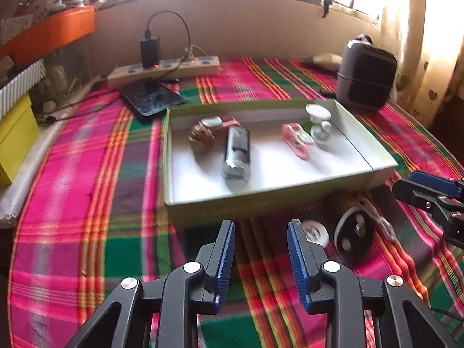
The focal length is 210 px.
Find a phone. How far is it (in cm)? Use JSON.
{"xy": [148, 98], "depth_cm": 30.5}
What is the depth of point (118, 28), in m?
0.373
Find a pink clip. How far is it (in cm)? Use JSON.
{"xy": [294, 135], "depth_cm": 24.8}
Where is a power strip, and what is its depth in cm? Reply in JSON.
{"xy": [208, 65], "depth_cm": 39.7}
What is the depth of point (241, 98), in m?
0.342
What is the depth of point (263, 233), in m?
0.175
